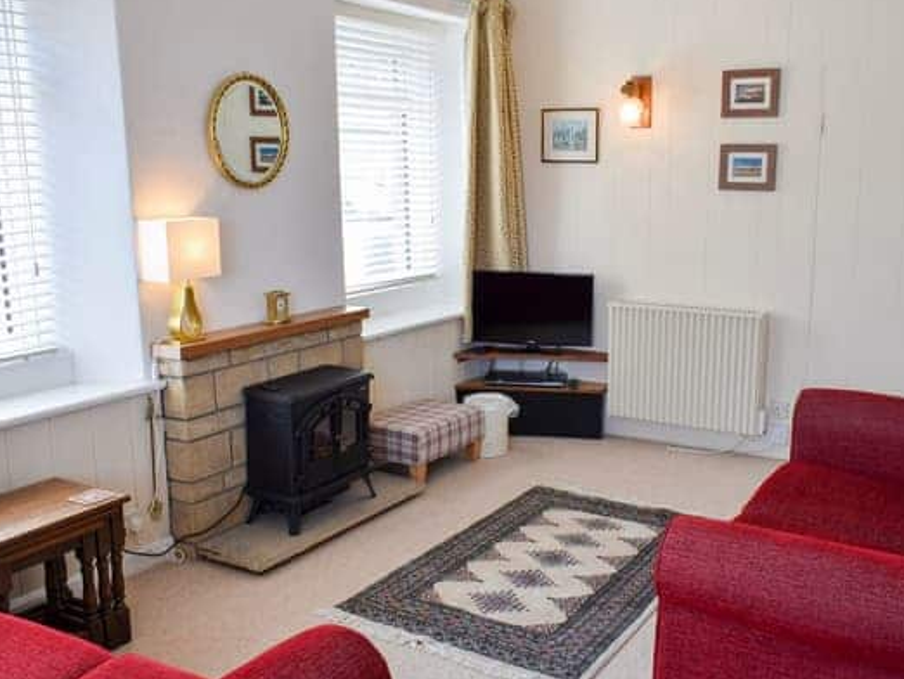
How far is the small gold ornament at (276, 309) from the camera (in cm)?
403.5
